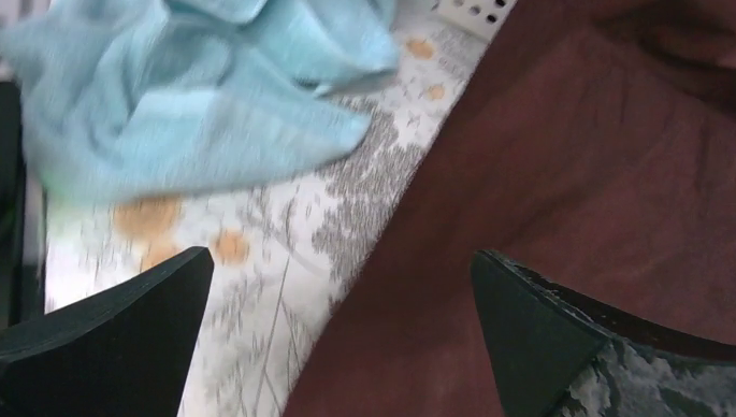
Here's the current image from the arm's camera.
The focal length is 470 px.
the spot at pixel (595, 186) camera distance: 34.0 cm.
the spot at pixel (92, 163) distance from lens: 24.8 cm.
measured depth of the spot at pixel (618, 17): 36.3 cm.
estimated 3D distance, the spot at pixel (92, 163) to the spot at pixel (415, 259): 19.1 cm.
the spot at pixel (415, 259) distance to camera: 28.2 cm.
